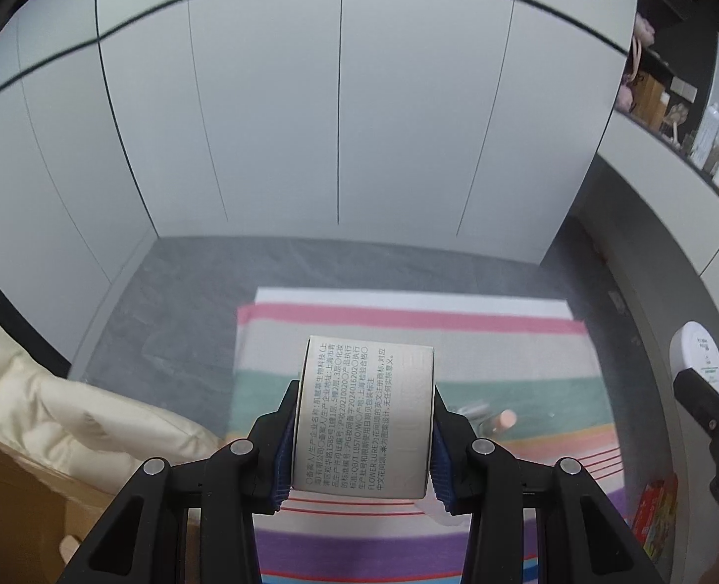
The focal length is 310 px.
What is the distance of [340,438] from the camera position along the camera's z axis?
0.277 feet

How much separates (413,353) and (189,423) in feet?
0.983

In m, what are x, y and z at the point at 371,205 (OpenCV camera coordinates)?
(0.042, -0.317, 1.086)

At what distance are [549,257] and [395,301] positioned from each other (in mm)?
1198

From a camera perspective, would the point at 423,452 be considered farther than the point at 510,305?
No

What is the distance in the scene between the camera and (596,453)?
29.1cm

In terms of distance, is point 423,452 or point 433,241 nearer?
point 423,452

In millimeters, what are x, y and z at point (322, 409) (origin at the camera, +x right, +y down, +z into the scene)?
(-11, 35, 87)

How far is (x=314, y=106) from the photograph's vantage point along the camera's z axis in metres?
0.806

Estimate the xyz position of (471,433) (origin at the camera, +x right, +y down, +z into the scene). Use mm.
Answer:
(34, 42, 79)

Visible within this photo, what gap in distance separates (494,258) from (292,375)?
3.635 ft

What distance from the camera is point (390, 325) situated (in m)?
0.423

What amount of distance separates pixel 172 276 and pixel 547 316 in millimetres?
1258

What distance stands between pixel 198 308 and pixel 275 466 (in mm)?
1067

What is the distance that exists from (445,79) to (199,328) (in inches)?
43.49

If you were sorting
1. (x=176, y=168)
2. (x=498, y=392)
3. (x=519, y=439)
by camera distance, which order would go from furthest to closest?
(x=176, y=168)
(x=498, y=392)
(x=519, y=439)

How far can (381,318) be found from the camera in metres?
0.429

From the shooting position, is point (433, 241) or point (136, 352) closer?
point (136, 352)

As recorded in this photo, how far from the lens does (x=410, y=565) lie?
8.69 inches

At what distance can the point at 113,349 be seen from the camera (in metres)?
0.843

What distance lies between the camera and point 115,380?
76.7 centimetres

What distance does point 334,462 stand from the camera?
0.267 ft

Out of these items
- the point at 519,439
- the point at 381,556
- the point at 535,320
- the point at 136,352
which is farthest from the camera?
the point at 136,352
